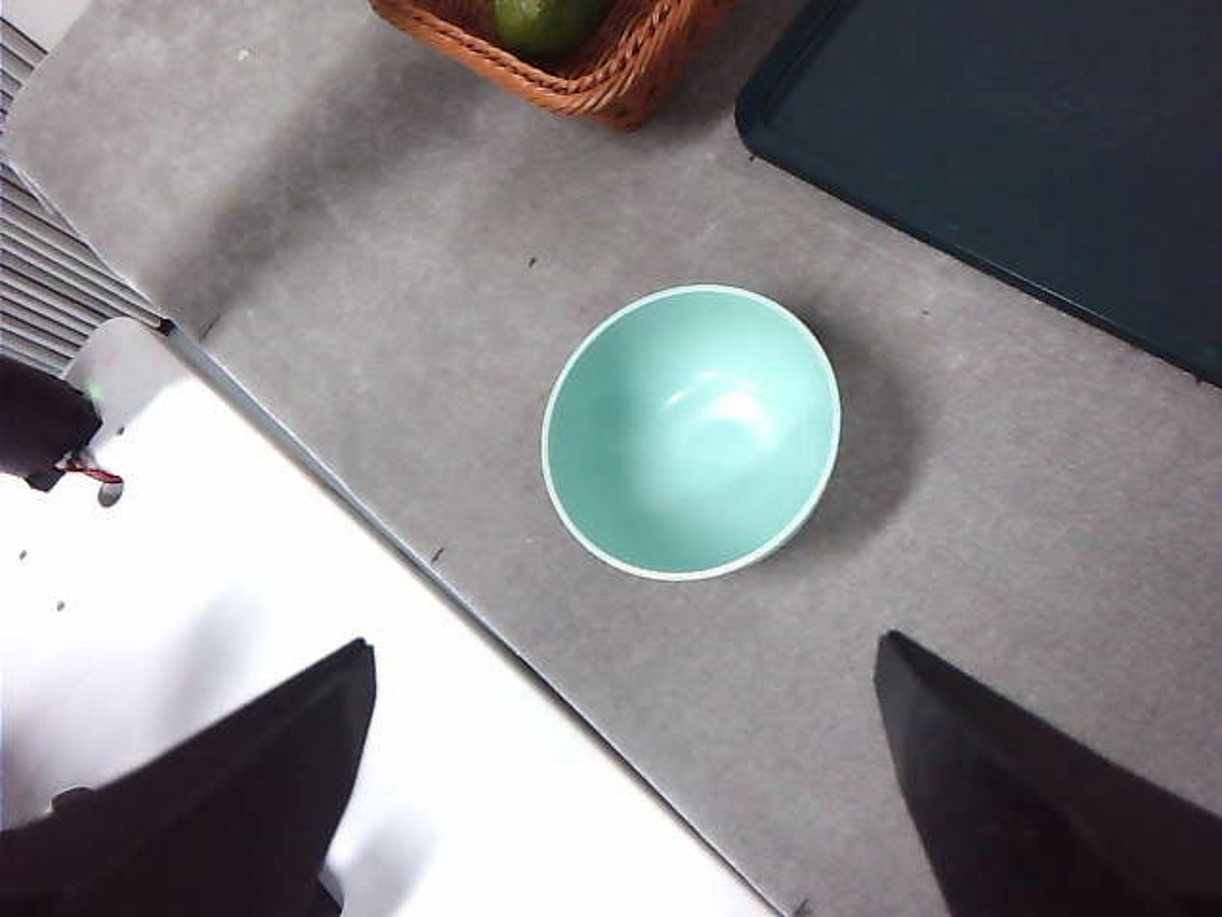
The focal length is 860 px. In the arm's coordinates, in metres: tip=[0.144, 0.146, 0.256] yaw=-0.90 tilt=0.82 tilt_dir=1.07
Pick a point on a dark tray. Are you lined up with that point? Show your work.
Dark tray: at (1037, 138)
Where the gripper would land, going straight down: (860, 746)
Gap right in the image ≈ 0.097 m
Gap up in the image ≈ 0.248 m
Image right, in the arm's axes = (cos(yaw), sin(yaw)) = (cos(-0.90), sin(-0.90)) = (0.622, -0.783)
Image up, in the arm's axes = (-sin(yaw), cos(yaw)) = (0.783, 0.622)
Move = gap right * image right + gap up * image up = 0.097 * (0.622, -0.783) + 0.248 * (0.783, 0.622) = (0.255, 0.078) m
Target = tip + move = (0.144, 0.146) + (0.255, 0.078) = (0.399, 0.224) m
Length of the move = sqrt(0.255^2 + 0.078^2) = 0.267 m
Lined up (within 0.02 m)? 0.267 >= 0.02, so no
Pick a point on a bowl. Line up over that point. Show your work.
Bowl: at (694, 411)
Where the gripper would land, going straight down: (860, 746)
Gap right in the image ≈ -0.059 m
Gap up in the image ≈ 0.143 m
Image right, in the arm's axes = (cos(yaw), sin(yaw)) = (cos(-0.90), sin(-0.90)) = (0.622, -0.783)
Image up, in the arm's axes = (-sin(yaw), cos(yaw)) = (0.783, 0.622)
Move = gap right * image right + gap up * image up = -0.059 * (0.622, -0.783) + 0.143 * (0.783, 0.622) = (0.075, 0.135) m
Target = tip + move = (0.144, 0.146) + (0.075, 0.135) = (0.219, 0.281) m
Length of the move = sqrt(0.075^2 + 0.135^2) = 0.154 m
Already lined up (within 0.02 m)? 0.154 >= 0.02, so no
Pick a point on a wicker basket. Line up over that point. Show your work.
Wicker basket: at (621, 75)
Where the gripper would land, going straight down: (860, 746)
Gap right in the image ≈ -0.070 m
Gap up in the image ≈ 0.283 m
Image right, in the arm's axes = (cos(yaw), sin(yaw)) = (cos(-0.90), sin(-0.90)) = (0.622, -0.783)
Image up, in the arm's axes = (-sin(yaw), cos(yaw)) = (0.783, 0.622)
Move = gap right * image right + gap up * image up = -0.070 * (0.622, -0.783) + 0.283 * (0.783, 0.622) = (0.178, 0.231) m
Target = tip + move = (0.144, 0.146) + (0.178, 0.231) = (0.322, 0.377) m
Length of the move = sqrt(0.178^2 + 0.231^2) = 0.292 m
Already lined up (within 0.02 m)? 0.292 >= 0.02, so no
